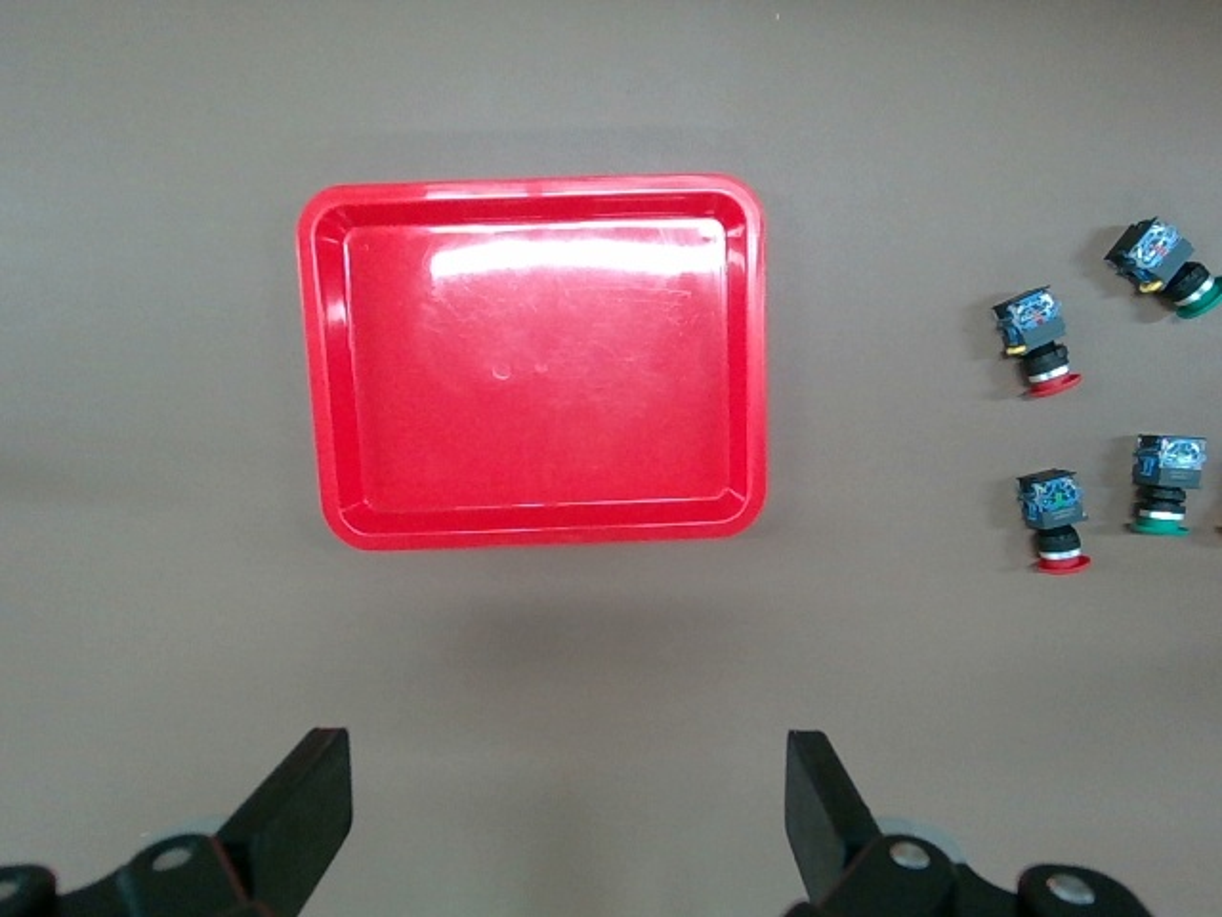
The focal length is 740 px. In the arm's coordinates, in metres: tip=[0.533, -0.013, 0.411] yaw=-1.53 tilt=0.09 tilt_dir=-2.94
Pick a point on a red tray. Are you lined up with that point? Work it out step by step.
Red tray: pixel (537, 352)
Where the gripper would land: (595, 453)
Offset right in the picture ≈ -0.043 m
Offset up in the picture ≈ 0.078 m
Picture right, in the arm's axes = (cos(yaw), sin(yaw)) = (cos(-1.53), sin(-1.53)) = (0.041, -0.999)
Picture up, in the arm's axes = (-sin(yaw), cos(yaw)) = (0.999, 0.041)
Move = offset right × picture right + offset up × picture up = -0.043 × (0.041, -0.999) + 0.078 × (0.999, 0.041) = (0.076, 0.046) m
Goal = tip + move = (0.533, -0.013) + (0.076, 0.046) = (0.609, 0.033) m
Distance to move = √(0.076² + 0.046²) = 0.089 m
Lined up (within 0.02 m)? 0.089 ≥ 0.02, so no
